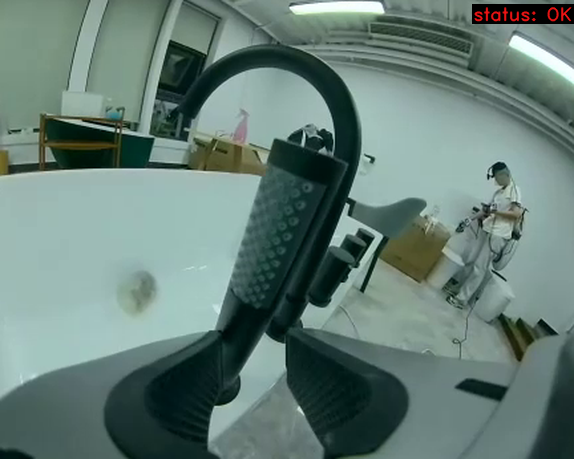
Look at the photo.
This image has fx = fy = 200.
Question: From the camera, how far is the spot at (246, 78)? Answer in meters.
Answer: About 2.94 meters.

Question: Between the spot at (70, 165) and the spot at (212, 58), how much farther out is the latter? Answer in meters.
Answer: About 1.25 meters.

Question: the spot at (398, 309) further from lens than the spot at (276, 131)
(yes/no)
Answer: No.

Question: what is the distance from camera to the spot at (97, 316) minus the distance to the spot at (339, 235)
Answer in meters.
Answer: About -0.45 meters.

